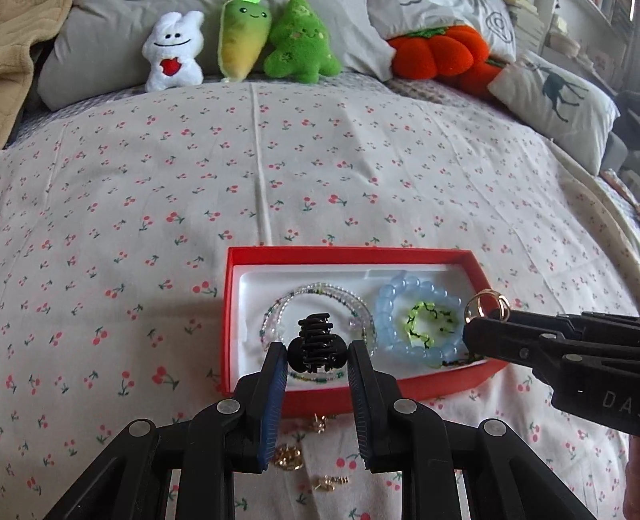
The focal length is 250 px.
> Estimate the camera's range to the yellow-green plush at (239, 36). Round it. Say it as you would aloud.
sixteen inches
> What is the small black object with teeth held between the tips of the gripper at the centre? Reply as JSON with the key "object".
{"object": "hair claw clip"}
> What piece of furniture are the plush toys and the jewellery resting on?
A bed
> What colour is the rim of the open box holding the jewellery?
Red
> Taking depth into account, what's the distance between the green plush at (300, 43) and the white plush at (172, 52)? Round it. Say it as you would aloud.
ten inches
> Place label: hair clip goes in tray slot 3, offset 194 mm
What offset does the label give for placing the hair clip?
194 mm
